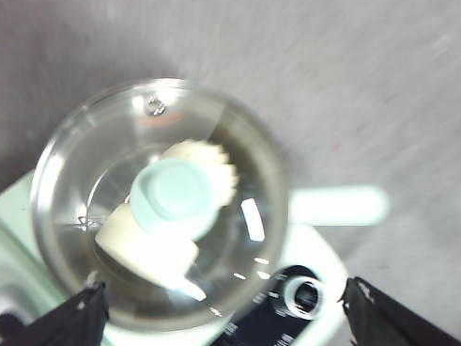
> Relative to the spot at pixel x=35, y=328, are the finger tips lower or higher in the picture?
higher
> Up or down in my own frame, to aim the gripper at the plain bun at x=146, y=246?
down
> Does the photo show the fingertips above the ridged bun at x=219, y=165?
no
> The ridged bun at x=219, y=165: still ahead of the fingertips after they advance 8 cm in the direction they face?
yes
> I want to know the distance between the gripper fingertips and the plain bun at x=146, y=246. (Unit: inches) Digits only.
5.8
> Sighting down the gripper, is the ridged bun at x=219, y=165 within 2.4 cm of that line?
yes
